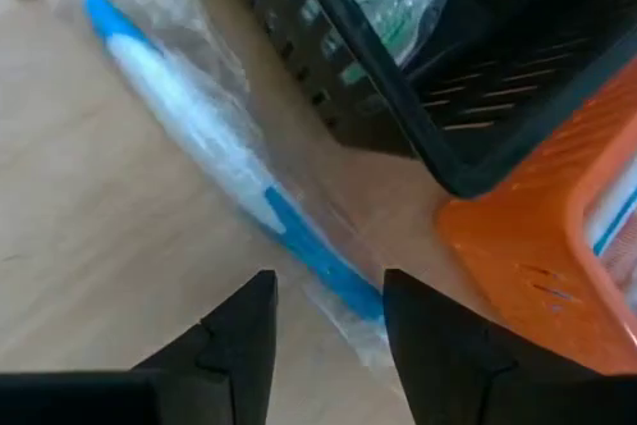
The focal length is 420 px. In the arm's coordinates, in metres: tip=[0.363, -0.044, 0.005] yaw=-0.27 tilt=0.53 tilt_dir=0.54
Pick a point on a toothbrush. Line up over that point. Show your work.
Toothbrush: at (182, 106)
Where the gripper would land: (308, 277)
Gap right in the picture: about -0.037 m
Gap up in the picture: about 0.047 m
Picture right, in the arm's axes = (cos(yaw), sin(yaw)) = (cos(-0.27), sin(-0.27)) = (0.964, -0.267)
Picture up, in the arm's axes = (-sin(yaw), cos(yaw)) = (0.267, 0.964)
Move = gap right * picture right + gap up * picture up = -0.037 * (0.964, -0.267) + 0.047 * (0.267, 0.964) = (-0.023, 0.055) m
Target = tip + move = (0.363, -0.044) + (-0.023, 0.055) = (0.340, 0.011) m
Distance to move = sqrt((-0.023)^2 + 0.055^2) = 0.060 m
Lined up already (within 0.02 m)? 0.060 >= 0.02, so no
